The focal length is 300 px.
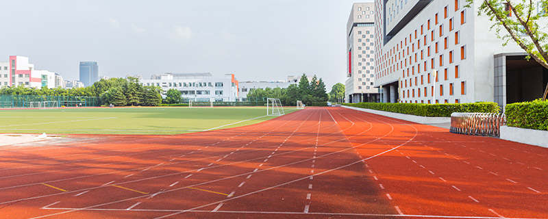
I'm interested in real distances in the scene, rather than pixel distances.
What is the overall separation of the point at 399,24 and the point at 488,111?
32903mm

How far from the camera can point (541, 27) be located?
2655 cm

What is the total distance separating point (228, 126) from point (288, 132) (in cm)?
561

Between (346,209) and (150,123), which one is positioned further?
(150,123)

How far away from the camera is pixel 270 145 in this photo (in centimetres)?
1214

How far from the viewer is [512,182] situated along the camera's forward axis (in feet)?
21.0

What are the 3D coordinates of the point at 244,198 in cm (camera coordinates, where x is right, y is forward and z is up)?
(-53, 540, -157)

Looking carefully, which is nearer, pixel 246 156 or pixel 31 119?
pixel 246 156

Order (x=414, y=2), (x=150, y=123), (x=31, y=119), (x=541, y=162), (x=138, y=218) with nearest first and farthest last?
(x=138, y=218) → (x=541, y=162) → (x=150, y=123) → (x=31, y=119) → (x=414, y=2)

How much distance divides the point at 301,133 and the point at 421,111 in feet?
42.9

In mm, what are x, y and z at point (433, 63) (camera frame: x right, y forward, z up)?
(19741, 37719, 5731)

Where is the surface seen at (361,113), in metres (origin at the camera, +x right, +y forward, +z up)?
(12.48, 43.50, -0.64)

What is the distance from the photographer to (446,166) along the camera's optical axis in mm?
8125

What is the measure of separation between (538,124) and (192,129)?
55.3 ft

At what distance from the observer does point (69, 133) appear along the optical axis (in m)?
16.6

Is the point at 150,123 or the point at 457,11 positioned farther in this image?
the point at 457,11

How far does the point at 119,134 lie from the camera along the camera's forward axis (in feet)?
52.5

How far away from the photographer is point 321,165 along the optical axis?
819 centimetres

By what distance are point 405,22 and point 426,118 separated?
31032mm

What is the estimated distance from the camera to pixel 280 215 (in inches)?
180

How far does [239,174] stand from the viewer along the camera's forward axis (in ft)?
23.5

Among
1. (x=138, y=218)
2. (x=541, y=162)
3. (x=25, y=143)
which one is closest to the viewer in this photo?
(x=138, y=218)

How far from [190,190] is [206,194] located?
43cm
